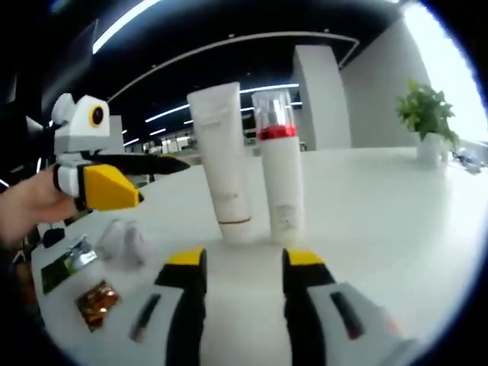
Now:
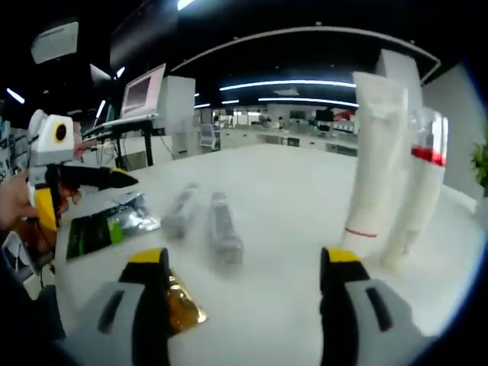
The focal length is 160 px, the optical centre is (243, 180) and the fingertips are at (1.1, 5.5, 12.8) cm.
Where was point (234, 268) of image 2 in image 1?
[142, 266]
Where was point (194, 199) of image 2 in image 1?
[115, 229]
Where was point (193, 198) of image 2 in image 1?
[115, 229]
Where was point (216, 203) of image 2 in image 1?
[128, 227]
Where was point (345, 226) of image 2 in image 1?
[217, 220]
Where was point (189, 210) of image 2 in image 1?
[113, 238]
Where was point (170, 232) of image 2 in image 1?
[103, 257]
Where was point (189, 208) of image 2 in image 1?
[112, 237]
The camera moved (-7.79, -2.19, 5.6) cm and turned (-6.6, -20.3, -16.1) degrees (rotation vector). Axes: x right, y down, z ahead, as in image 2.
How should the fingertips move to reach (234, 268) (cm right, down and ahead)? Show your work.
In image 1: (142, 266)
Lens distortion: too large to triangulate
Estimated depth ≈ 13.3 cm
Right of the camera ≈ -0.8 cm
Down from the camera ≈ 8.1 cm
From the fingertips = (right, down, depth) - fingertips = (-0.8, 8.1, 13.3) - (1.1, 5.5, 12.8) = (-1.9, 2.6, 0.5) cm
If I closed now, would that point be between the fingertips? no
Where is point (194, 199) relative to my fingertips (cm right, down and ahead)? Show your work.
In image 1: (115, 229)
Lens distortion: too large to triangulate
Estimated depth ≈ 21.9 cm
Right of the camera ≈ -7.0 cm
Down from the camera ≈ 2.6 cm
From the fingertips = (right, down, depth) - fingertips = (-7.0, 2.6, 21.9) - (1.1, 5.5, 12.8) = (-8.1, -2.9, 9.1) cm
If I closed now, would that point be between the fingertips? no
